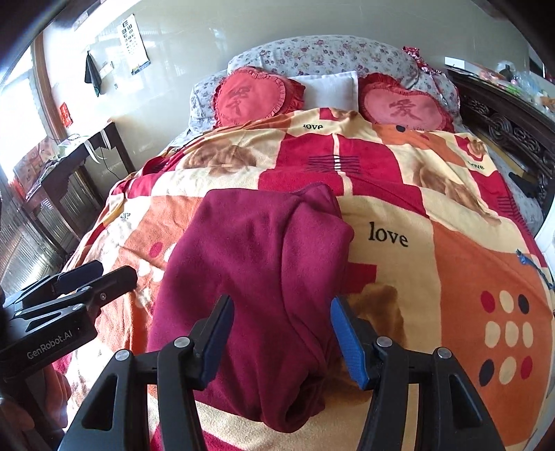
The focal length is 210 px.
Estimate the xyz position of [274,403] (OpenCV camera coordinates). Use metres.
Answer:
(-0.003, 0.105, 0.114)

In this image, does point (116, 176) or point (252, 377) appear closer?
point (252, 377)

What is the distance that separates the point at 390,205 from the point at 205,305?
0.846ft

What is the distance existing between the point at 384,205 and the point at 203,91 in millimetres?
1000

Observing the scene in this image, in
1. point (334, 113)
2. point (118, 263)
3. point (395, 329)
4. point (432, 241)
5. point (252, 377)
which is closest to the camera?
point (252, 377)

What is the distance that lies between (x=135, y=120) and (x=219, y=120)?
105.4cm

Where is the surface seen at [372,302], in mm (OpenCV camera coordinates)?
(103, 62, 215)

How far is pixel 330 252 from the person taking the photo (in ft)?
0.57

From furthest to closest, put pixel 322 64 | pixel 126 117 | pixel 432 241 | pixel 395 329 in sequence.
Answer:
pixel 126 117
pixel 322 64
pixel 432 241
pixel 395 329

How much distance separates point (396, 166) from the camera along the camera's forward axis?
1.189 ft

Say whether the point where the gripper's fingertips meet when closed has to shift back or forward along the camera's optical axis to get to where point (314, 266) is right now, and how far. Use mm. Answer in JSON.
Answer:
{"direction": "forward", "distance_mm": 42}

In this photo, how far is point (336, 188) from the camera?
0.923ft

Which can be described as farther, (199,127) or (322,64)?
(199,127)

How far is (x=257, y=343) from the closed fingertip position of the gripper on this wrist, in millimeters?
43

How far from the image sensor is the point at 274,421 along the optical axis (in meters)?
0.11

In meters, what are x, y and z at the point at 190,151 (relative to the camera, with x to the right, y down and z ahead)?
(-0.226, -0.241, 0.475)

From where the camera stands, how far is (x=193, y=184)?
36.9 centimetres

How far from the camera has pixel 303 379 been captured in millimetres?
127

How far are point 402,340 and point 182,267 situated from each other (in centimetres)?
23.6

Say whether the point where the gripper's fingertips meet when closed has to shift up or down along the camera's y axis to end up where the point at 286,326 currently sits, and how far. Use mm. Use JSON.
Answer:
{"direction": "down", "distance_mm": 24}

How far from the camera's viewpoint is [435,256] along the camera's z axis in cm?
23.4

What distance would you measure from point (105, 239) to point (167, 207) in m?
0.17

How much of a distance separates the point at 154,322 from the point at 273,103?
0.73 meters

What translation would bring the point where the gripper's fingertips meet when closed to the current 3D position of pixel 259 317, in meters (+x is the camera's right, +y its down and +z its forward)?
(-0.016, 0.019, 0.031)

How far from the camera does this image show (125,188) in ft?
1.47

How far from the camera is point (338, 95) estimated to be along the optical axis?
0.63 meters

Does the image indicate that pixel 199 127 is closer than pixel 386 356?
No
